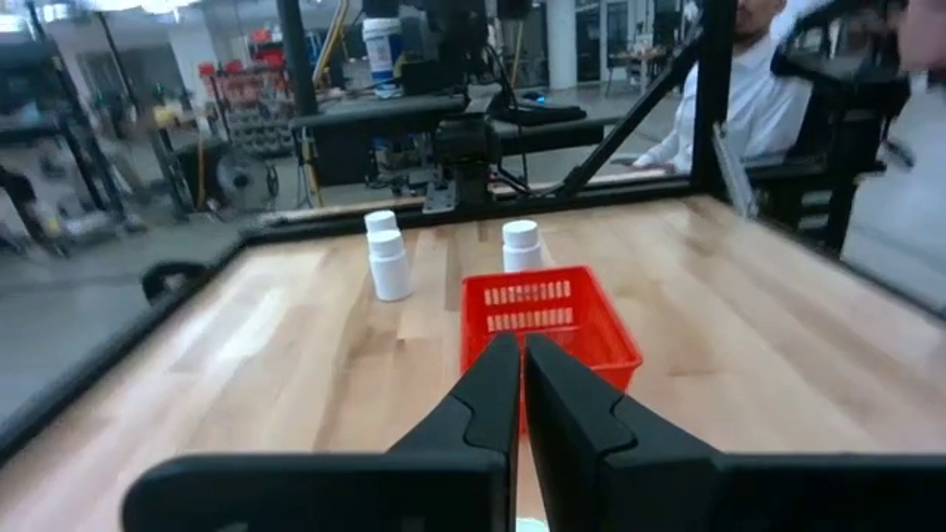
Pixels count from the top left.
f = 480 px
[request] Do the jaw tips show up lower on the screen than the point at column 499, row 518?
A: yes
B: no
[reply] B
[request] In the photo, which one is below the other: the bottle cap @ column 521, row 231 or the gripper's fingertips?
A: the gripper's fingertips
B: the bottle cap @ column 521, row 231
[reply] A
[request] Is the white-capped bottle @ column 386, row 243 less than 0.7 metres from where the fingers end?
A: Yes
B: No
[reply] A
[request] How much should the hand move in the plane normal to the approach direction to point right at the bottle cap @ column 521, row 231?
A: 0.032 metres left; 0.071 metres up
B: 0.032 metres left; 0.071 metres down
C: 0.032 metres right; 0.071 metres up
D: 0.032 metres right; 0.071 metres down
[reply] D
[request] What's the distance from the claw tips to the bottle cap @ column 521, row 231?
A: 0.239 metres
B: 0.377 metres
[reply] B
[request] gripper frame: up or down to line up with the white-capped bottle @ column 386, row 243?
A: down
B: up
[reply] A
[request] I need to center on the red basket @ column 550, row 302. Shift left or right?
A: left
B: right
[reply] B
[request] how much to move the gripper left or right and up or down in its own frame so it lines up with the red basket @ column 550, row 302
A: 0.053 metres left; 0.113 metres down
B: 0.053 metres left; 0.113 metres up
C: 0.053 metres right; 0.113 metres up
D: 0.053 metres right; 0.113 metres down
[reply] D
